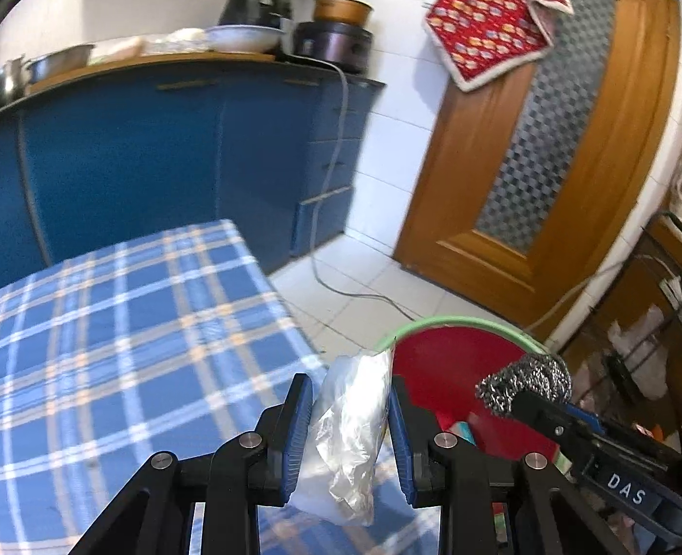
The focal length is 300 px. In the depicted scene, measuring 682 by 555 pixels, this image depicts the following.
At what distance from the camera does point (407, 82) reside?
1.043 m

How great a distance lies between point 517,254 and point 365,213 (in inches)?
28.84

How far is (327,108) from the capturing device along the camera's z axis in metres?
0.932

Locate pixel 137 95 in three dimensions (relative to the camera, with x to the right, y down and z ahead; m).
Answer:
(-0.396, -0.365, 0.403)

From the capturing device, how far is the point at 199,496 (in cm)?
5.8

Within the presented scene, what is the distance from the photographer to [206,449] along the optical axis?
0.165 metres

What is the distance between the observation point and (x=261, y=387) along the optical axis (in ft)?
0.702

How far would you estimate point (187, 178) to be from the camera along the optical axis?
0.631 meters

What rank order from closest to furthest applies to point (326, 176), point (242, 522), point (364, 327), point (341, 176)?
point (242, 522) → point (364, 327) → point (326, 176) → point (341, 176)

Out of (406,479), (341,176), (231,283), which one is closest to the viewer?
(406,479)

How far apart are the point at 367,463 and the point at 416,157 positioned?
128.5 centimetres

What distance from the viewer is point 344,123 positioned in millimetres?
1066

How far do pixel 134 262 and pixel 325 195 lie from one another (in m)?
0.989

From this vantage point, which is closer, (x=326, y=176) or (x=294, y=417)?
(x=294, y=417)

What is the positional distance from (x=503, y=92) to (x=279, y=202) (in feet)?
2.975

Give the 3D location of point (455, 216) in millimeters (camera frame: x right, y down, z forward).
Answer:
(462, -254, 1150)

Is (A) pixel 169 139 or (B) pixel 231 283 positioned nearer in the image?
(B) pixel 231 283

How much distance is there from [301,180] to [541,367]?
101.4cm

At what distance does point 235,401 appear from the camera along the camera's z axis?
0.200 meters

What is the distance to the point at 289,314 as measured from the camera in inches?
11.10

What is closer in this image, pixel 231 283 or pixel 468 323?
pixel 231 283

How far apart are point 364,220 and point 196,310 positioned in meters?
1.265

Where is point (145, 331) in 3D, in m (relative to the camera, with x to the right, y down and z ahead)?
(-0.179, 0.045, 0.230)
